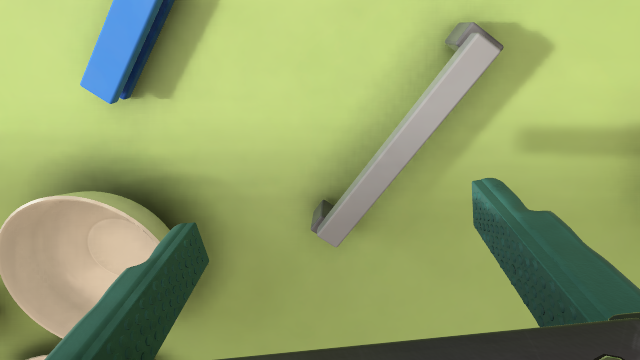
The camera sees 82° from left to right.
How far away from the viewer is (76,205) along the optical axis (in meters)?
0.326

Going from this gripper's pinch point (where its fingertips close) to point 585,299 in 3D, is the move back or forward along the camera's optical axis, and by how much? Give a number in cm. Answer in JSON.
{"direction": "back", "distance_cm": 7.3}

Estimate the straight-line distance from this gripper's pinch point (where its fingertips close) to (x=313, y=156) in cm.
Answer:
16.7

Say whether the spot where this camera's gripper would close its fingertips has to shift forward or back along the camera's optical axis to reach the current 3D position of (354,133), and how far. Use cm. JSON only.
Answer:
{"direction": "forward", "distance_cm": 15.2}

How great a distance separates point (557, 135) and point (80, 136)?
395 mm

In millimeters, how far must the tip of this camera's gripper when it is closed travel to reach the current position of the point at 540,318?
78

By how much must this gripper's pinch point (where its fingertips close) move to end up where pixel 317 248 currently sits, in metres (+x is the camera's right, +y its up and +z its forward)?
(-0.007, -0.046, 0.196)

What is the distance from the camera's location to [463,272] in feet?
1.141

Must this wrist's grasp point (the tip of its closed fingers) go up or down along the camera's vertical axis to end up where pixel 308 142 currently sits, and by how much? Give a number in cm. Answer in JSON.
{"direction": "up", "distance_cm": 4.9}

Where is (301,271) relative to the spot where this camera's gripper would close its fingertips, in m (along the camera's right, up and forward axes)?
(-0.023, -0.071, 0.207)

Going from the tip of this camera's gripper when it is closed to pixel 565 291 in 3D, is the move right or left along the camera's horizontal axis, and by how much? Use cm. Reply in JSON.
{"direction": "right", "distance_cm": 4.9}

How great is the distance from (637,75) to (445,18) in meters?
0.149

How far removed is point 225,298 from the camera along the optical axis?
37.8cm

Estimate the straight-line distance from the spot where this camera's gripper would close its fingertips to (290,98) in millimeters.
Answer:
169

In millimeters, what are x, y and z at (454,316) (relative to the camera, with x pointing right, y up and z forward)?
(133, -135, 368)

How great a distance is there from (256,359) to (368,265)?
0.977 ft

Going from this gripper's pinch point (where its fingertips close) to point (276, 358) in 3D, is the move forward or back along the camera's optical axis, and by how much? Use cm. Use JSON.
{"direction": "back", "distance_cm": 8.9}

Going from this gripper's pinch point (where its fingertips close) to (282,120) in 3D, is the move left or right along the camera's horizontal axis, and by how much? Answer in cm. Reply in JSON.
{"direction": "left", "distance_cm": 3.5}

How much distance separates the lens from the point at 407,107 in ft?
0.962

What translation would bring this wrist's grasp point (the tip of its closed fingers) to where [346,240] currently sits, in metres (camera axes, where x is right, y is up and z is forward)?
(0.020, -0.038, 0.191)
